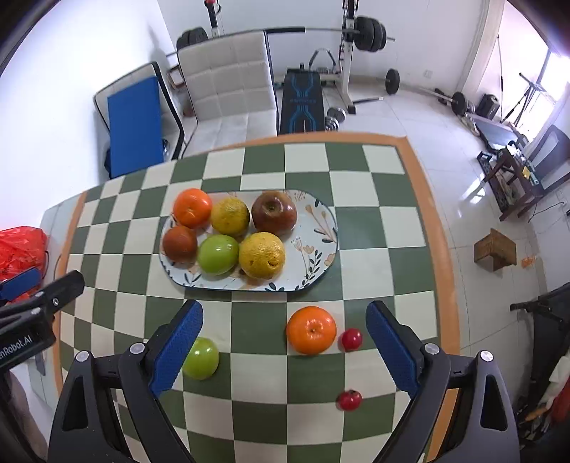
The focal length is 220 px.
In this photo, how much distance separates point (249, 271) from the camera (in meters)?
0.264

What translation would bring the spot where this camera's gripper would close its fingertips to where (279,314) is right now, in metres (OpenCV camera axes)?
(-0.006, 0.064, 0.163)

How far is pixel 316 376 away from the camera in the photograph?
25.6 centimetres

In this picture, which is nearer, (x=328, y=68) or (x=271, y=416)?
(x=271, y=416)

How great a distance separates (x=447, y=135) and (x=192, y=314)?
2.204 meters

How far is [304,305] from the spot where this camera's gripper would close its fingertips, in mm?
176

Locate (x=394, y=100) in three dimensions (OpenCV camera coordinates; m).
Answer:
(1.056, -1.333, 1.566)

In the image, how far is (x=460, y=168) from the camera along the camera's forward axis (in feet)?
4.047

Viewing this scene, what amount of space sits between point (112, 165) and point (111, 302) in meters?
0.809

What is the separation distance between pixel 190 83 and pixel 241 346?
103.2cm

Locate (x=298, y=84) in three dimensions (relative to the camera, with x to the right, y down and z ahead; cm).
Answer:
(11.7, -118.4, 135.5)

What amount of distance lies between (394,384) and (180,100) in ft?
7.206

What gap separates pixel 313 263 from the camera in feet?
0.995

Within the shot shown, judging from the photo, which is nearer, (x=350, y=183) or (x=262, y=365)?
(x=262, y=365)

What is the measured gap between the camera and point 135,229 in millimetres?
363

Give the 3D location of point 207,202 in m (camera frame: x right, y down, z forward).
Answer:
(-0.114, -0.059, 0.315)

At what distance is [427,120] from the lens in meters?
1.452

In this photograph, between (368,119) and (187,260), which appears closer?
(187,260)

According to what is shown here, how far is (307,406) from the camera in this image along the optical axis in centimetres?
23.9

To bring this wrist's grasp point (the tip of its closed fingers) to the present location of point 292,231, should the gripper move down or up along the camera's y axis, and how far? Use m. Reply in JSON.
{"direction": "up", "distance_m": 0.052}

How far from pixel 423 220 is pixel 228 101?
3.092 feet

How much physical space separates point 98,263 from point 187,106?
1834mm

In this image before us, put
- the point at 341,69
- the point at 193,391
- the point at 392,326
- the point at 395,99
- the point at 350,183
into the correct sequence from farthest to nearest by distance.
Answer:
the point at 395,99 > the point at 341,69 > the point at 350,183 > the point at 193,391 > the point at 392,326

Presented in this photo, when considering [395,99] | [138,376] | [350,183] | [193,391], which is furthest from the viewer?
[395,99]

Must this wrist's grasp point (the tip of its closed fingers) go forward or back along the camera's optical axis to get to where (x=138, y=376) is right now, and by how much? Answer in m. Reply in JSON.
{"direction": "back", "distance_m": 0.076}

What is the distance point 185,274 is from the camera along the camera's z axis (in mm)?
306

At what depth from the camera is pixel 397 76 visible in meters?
1.389
